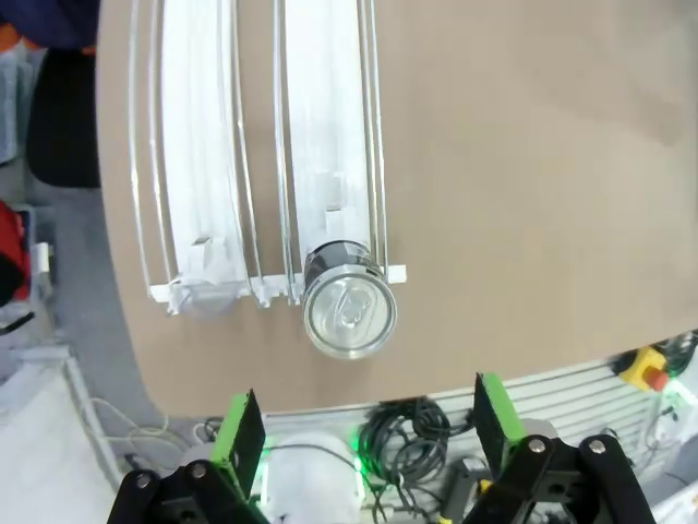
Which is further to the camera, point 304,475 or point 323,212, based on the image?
point 304,475

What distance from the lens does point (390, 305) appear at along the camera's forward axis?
229 millimetres

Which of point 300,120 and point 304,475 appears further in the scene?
point 304,475

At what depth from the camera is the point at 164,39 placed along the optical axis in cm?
28.4

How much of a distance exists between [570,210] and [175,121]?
0.406 m

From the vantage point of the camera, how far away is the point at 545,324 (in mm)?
415

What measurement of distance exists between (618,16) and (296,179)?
430mm

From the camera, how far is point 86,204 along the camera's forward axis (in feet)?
3.779

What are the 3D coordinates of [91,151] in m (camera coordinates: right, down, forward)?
(-0.612, -0.301, 0.731)

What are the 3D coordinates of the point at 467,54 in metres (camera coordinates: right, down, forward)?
(0.105, -0.217, 0.323)

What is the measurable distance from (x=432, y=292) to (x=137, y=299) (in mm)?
297

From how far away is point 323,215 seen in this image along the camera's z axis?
348 mm

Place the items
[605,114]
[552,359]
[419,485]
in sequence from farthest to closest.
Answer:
[419,485] > [552,359] > [605,114]

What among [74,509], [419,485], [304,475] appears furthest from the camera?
[74,509]

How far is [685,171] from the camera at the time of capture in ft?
1.248

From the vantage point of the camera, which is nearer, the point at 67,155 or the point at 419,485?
the point at 419,485

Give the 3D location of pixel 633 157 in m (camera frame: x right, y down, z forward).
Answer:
(0.325, -0.146, 0.368)

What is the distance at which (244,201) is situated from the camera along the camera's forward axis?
34.0 cm

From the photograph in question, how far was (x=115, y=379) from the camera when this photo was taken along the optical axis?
1.330 metres

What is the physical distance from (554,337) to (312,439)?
369 millimetres

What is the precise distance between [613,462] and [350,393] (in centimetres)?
34.5

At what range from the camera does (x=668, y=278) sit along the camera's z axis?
42.2 cm

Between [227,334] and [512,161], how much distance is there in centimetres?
33.2
